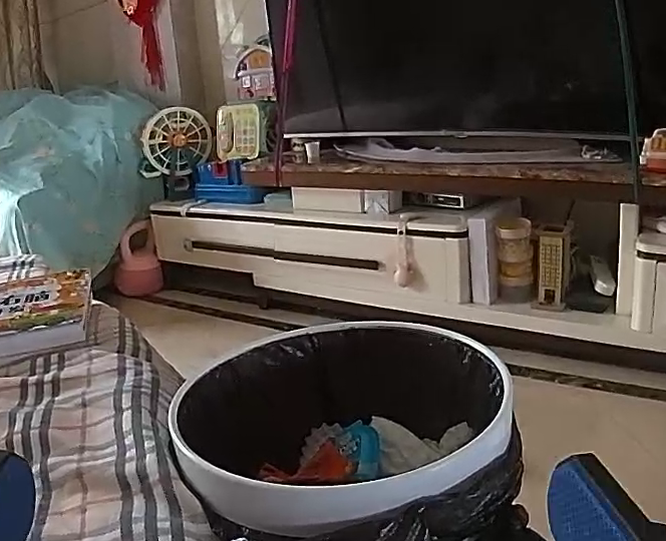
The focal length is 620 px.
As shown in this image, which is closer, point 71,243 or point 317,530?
point 317,530

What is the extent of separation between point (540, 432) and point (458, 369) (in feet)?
2.792

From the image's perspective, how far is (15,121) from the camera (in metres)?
2.139

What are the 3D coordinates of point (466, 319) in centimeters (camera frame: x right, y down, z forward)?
(33.3, 12.0, 151.1)

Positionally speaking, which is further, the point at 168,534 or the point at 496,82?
the point at 496,82

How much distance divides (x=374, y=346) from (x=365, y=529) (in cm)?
19.6

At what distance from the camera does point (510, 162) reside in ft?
4.833

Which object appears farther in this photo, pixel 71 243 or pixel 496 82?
pixel 71 243

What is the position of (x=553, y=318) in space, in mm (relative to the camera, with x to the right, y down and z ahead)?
(518, 110, 1386)

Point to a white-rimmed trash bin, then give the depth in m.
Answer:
(340, 497), 0.265 m

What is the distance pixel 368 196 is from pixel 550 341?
60.6 centimetres

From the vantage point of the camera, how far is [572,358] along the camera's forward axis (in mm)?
1398

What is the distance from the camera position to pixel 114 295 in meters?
2.129

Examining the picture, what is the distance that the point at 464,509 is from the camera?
275mm

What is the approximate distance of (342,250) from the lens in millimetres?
1667

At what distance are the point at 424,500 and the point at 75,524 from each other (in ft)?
0.596

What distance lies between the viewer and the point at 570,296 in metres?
1.453

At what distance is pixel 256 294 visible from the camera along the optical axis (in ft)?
6.337
